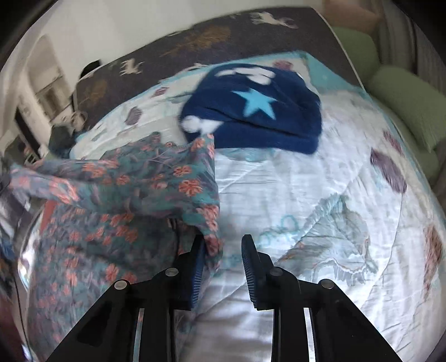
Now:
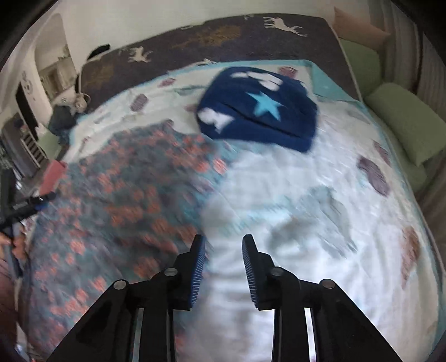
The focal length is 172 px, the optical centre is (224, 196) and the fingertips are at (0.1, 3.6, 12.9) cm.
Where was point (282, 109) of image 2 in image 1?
[277, 105]
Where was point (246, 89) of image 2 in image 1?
[233, 87]
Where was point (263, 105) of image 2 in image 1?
[253, 103]
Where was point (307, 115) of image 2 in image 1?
[308, 109]
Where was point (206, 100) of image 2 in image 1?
[188, 107]
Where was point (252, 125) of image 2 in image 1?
[245, 129]
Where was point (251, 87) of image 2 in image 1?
[238, 84]
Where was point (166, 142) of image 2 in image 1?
[153, 157]
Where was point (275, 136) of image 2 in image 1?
[273, 138]
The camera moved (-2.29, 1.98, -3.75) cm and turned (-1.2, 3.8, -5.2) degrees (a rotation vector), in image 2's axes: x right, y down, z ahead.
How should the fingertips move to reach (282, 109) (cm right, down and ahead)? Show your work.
Match in image 1: (277, 105)
Lens distortion: too large to triangulate
Estimated depth ≈ 22.1 cm
Right of the camera ≈ 8.7 cm
Down from the camera ≈ -12.8 cm
Offset = (right, down, depth) - fingertips = (8.7, -12.8, 22.1) - (0.1, 3.6, 12.9) = (8.6, -16.4, 9.2) cm
Is that point where the fingertips would close? no
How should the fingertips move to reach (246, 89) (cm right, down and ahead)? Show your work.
Match in image 1: (233, 87)
Lens distortion: too large to triangulate
Estimated depth ≈ 22.6 cm
Right of the camera ≈ 3.5 cm
Down from the camera ≈ -16.4 cm
Offset = (right, down, depth) - fingertips = (3.5, -16.4, 22.6) - (0.1, 3.6, 12.9) = (3.4, -20.0, 9.7) cm
Is that point where the fingertips would close? no
